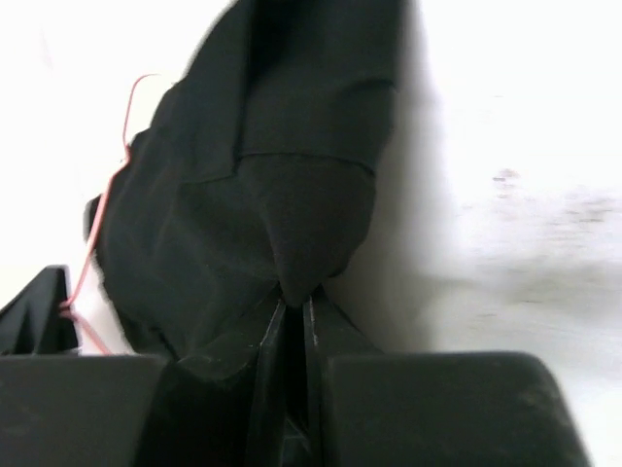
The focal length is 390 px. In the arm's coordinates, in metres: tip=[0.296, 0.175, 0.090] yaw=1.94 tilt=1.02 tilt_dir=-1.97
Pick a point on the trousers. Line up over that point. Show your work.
Trousers: at (282, 165)
Where the gripper would land: (401, 254)
Offset right in the picture ≈ -0.010 m
Offset up in the picture ≈ 0.046 m
Picture right, in the arm's axes = (cos(yaw), sin(yaw)) = (cos(1.94), sin(1.94)) = (-0.361, 0.933)
Picture up, in the arm's axes = (-sin(yaw), cos(yaw)) = (-0.933, -0.361)
Move = offset right * picture right + offset up * picture up = -0.010 * (-0.361, 0.933) + 0.046 * (-0.933, -0.361) = (-0.039, -0.026) m
Goal = tip + move = (0.296, 0.175) + (-0.039, -0.026) = (0.257, 0.149) m
Length of the move = sqrt((-0.039)^2 + (-0.026)^2) = 0.047 m
Lined up before the move (within 0.02 m)? 0.047 >= 0.02, so no
